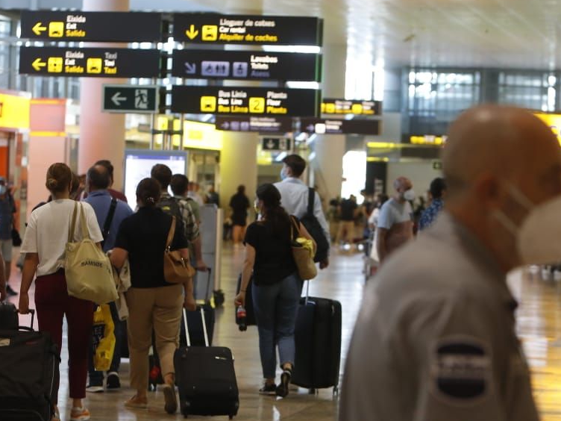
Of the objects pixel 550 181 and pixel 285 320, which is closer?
pixel 550 181

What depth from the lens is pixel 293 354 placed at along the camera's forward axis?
11207mm

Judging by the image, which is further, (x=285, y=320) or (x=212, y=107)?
(x=212, y=107)

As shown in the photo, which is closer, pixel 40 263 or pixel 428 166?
pixel 40 263

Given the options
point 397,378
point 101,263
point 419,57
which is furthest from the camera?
point 419,57

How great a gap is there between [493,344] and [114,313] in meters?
9.14

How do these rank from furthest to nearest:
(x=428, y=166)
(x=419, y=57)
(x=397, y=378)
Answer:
(x=428, y=166) → (x=419, y=57) → (x=397, y=378)

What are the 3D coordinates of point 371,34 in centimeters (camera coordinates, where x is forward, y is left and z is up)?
(4386, -284, 546)

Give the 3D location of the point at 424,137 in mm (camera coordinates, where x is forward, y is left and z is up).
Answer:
(58280, -5945, 3008)

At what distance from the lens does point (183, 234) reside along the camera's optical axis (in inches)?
397

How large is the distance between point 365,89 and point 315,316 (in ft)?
170

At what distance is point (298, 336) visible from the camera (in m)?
11.3

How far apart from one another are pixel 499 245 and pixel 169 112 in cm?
2037

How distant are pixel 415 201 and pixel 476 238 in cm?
5026

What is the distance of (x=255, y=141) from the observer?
46.8 metres

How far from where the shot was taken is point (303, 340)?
11.3m

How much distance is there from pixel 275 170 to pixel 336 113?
21.1 meters

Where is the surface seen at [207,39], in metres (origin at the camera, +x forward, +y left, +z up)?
(21.26, 1.10, 2.57)

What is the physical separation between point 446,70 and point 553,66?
20.1 feet

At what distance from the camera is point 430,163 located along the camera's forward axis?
6204cm

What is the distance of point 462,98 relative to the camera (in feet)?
195

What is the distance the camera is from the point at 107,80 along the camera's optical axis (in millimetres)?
28628

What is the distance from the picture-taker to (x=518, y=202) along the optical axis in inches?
90.1
